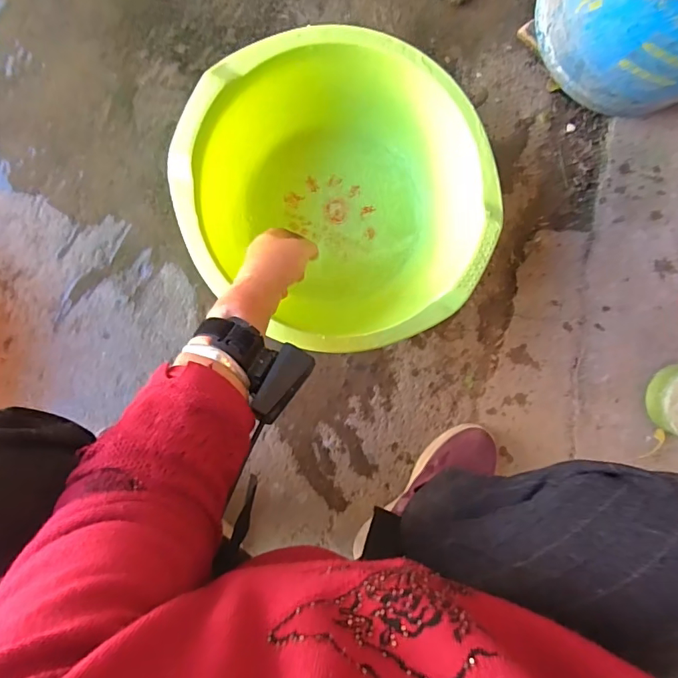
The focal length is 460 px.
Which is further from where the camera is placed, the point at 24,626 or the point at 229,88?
the point at 229,88

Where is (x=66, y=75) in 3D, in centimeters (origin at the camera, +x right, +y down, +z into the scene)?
(-35.3, -34.2, 59.9)

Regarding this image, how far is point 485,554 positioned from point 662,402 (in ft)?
1.45

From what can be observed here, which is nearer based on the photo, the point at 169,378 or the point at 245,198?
the point at 169,378

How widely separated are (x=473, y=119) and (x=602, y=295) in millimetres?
320

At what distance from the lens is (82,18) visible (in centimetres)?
59.6

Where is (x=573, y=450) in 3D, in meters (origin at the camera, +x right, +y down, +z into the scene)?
(0.342, 0.163, 0.675)

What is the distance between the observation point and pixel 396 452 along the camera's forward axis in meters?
0.67

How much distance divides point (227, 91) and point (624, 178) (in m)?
0.54

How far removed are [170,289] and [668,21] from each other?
621mm

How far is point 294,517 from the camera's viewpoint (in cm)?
67.0

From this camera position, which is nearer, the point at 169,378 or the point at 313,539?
the point at 169,378

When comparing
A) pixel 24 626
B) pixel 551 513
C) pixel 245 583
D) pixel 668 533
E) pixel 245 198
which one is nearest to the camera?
pixel 24 626

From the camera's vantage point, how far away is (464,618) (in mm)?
200

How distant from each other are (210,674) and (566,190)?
0.71 meters

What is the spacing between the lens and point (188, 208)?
1.613 feet

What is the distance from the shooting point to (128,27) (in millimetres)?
600

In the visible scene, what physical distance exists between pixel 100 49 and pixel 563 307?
712 millimetres

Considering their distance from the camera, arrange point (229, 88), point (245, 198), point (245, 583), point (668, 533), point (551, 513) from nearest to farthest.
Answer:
point (245, 583)
point (668, 533)
point (551, 513)
point (229, 88)
point (245, 198)

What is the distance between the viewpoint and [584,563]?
1.001 ft

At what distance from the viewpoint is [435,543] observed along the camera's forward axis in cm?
40.0

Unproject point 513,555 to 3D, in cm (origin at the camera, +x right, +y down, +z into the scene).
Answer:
(12.7, 15.8, 33.6)

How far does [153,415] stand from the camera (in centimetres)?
32.3
